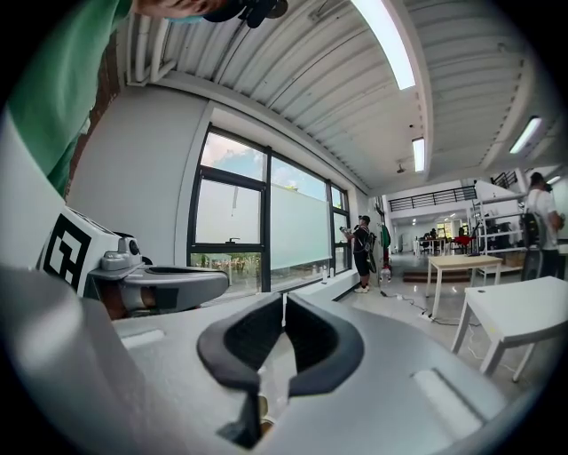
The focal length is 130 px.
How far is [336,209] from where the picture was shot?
3.024 meters

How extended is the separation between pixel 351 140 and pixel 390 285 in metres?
3.229

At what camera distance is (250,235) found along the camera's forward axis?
5.308 ft

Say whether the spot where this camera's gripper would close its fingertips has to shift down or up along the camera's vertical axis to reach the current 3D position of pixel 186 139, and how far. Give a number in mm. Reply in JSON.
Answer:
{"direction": "up", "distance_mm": 869}

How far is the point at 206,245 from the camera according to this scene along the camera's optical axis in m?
1.251

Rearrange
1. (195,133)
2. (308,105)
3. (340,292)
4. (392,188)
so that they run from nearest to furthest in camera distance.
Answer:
(195,133) → (308,105) → (340,292) → (392,188)

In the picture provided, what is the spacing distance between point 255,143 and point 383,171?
3.134 metres

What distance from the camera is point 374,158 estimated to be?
2361 mm

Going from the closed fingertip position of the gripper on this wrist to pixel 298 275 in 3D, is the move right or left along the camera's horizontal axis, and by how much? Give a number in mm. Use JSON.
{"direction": "right", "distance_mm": 240}

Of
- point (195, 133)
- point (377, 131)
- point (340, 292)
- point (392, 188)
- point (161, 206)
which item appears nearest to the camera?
point (161, 206)

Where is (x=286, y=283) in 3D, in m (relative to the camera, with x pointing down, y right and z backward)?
(0.838, 0.027, -1.939)

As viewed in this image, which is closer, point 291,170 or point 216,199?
point 216,199

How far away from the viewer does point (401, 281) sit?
268.4 cm

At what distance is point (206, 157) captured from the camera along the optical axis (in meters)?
1.321

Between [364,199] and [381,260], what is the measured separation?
188.6cm

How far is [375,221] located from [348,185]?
1.131 meters

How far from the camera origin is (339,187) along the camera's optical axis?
10.752ft

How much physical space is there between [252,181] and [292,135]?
0.948 m

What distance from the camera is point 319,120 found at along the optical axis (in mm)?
1618

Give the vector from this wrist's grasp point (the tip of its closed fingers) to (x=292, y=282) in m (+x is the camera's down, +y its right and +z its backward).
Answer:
(0.791, 0.133, -1.913)

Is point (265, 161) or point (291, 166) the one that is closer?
point (265, 161)

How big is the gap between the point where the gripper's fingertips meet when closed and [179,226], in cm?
113.0

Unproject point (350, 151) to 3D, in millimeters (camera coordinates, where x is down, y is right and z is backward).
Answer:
(-1524, 1297, -2270)

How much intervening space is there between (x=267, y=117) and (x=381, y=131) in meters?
1.832

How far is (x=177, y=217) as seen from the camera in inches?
34.67

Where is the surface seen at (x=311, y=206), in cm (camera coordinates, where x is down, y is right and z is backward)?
(-42.1, 52.5, -249.8)

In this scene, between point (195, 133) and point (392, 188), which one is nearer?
point (195, 133)
